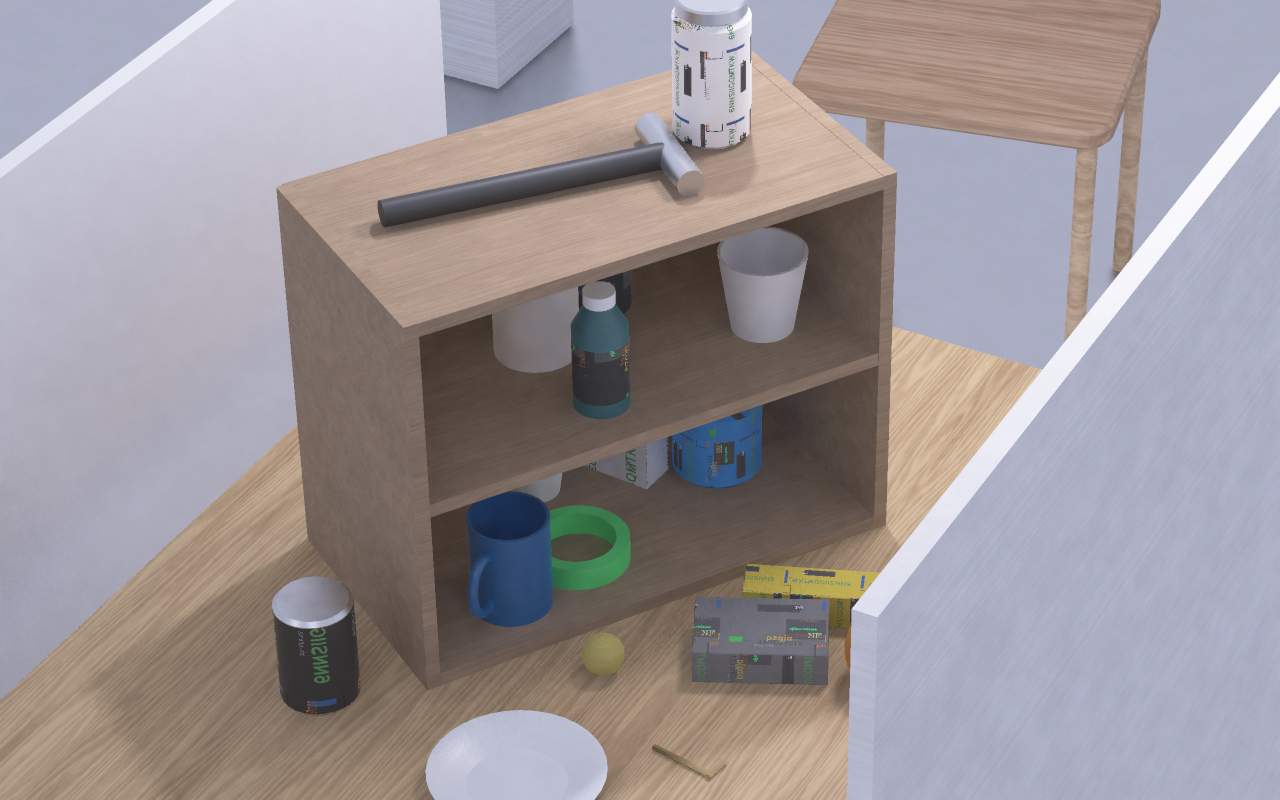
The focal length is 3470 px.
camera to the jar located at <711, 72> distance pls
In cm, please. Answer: 315 cm
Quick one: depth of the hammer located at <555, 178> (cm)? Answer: 313 cm
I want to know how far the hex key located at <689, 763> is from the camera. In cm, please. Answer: 311 cm
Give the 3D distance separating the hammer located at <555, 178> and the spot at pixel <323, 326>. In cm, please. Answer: 25 cm
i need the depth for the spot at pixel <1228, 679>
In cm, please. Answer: 338 cm
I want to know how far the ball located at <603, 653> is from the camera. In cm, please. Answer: 319 cm
